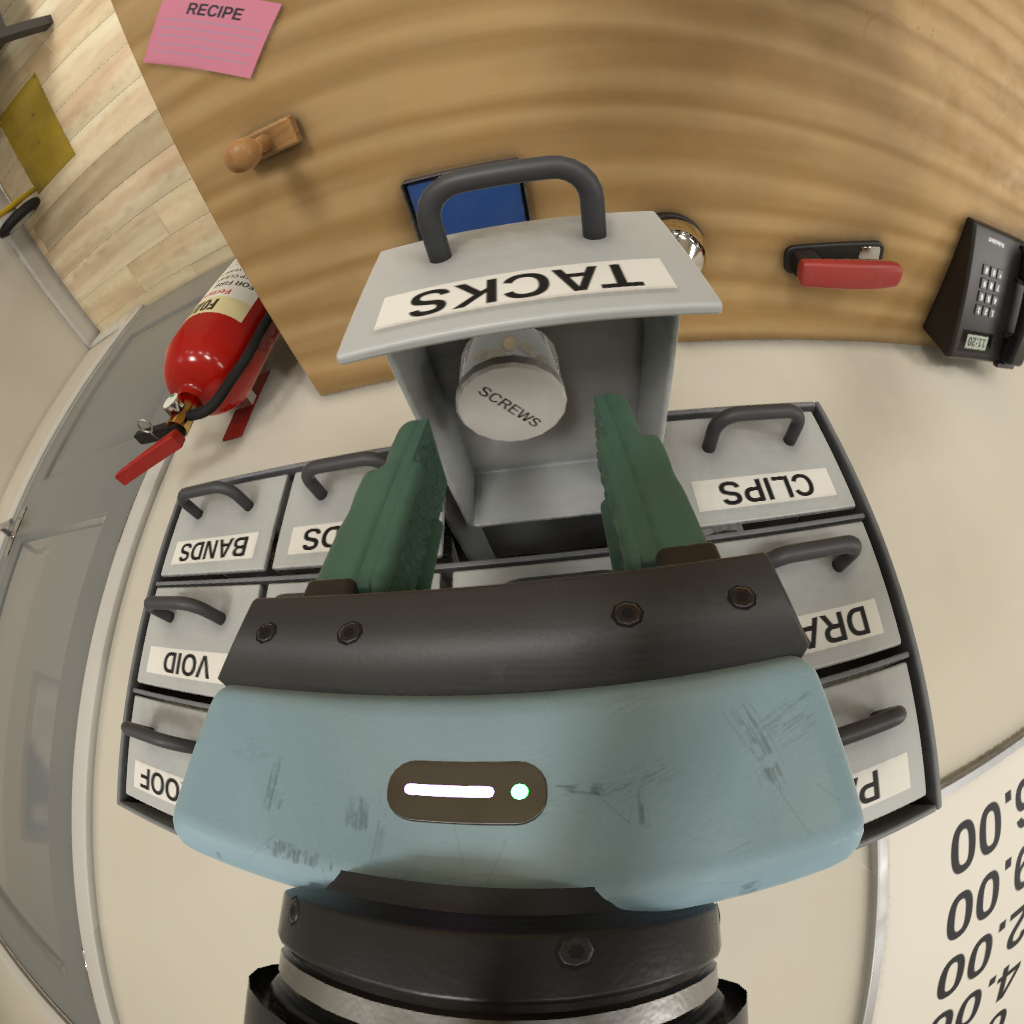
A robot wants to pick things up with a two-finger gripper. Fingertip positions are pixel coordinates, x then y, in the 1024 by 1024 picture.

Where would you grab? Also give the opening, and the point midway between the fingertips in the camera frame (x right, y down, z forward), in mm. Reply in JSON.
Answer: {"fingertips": [[240, 126], [264, 173]], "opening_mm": 51, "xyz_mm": [-215, -299, 233]}

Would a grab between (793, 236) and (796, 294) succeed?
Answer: No

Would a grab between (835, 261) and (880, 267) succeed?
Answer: No

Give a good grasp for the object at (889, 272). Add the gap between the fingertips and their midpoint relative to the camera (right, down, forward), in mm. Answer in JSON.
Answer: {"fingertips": [[837, 292], [840, 234]], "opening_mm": 80, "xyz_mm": [364, -275, 343]}

